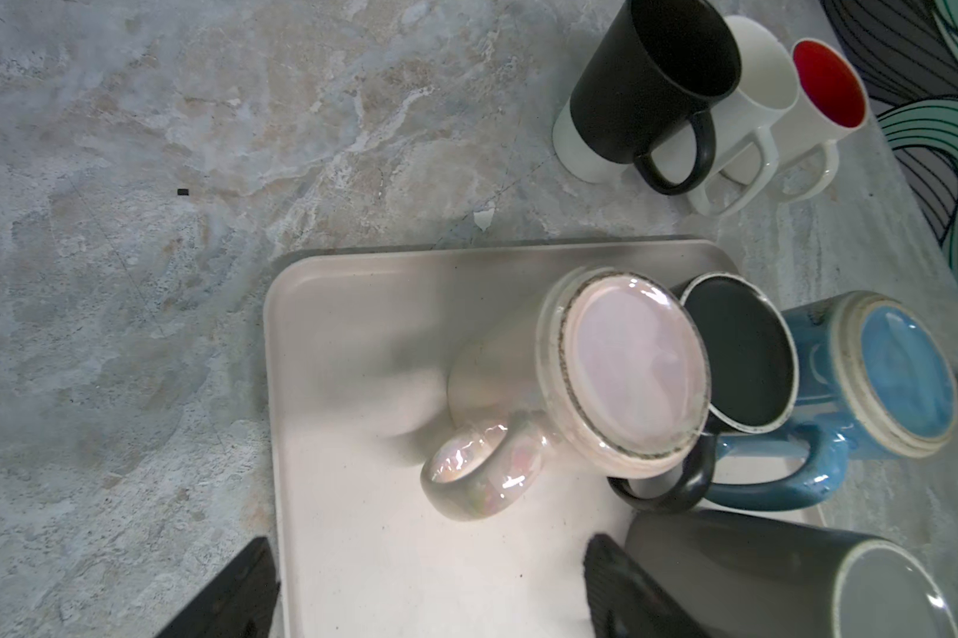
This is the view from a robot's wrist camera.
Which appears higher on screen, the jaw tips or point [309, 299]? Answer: In the photo, point [309, 299] appears higher than the jaw tips.
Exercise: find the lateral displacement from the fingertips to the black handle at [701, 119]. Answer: About 181mm to the right.
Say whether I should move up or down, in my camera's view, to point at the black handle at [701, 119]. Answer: Should be up.
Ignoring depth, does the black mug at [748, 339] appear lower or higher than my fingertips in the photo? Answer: In the photo, the black mug at [748, 339] appears higher than the fingertips.
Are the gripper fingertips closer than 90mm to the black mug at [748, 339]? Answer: No
